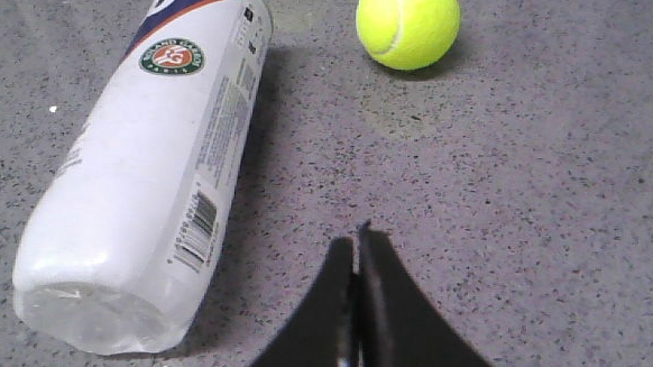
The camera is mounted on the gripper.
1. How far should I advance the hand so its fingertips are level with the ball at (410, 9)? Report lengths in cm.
approximately 23.9 centimeters
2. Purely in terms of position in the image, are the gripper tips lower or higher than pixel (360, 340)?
higher
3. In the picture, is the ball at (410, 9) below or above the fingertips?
above
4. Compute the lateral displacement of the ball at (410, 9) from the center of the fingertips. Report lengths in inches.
1.2 inches to the right
